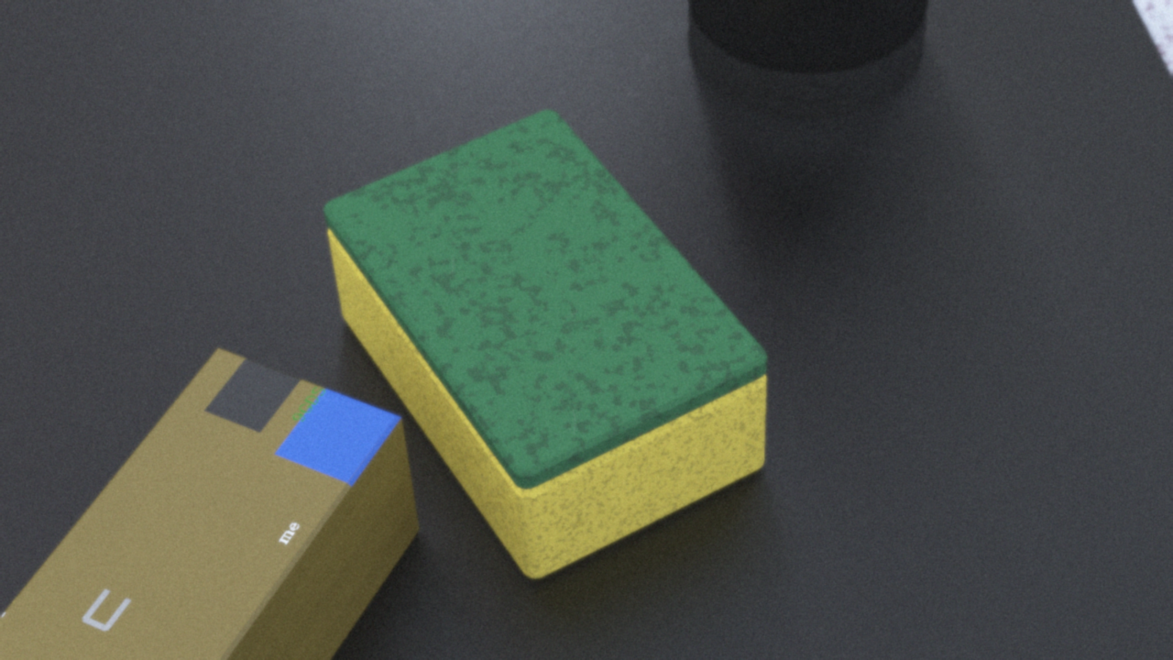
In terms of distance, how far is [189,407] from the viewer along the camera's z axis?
44.6 cm

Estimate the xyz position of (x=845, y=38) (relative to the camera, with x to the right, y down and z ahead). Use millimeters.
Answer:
(62, -69, 532)

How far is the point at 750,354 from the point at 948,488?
0.184 ft

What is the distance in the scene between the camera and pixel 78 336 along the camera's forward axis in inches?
20.17

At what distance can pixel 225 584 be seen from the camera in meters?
0.42

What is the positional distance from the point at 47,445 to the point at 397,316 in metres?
0.09

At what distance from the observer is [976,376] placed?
0.49 m

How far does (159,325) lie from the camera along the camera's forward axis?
0.51 meters

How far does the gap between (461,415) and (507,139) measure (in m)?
0.07

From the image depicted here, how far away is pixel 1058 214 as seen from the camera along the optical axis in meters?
0.53

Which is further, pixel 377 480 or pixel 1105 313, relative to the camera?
pixel 1105 313

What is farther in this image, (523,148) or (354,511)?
(523,148)

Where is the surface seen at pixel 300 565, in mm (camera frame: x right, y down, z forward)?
(-54, 44, 422)

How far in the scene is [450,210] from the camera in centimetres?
48.3

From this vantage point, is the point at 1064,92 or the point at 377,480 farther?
the point at 1064,92

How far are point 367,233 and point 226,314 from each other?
5.4 cm

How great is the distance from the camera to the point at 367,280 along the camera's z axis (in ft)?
1.57
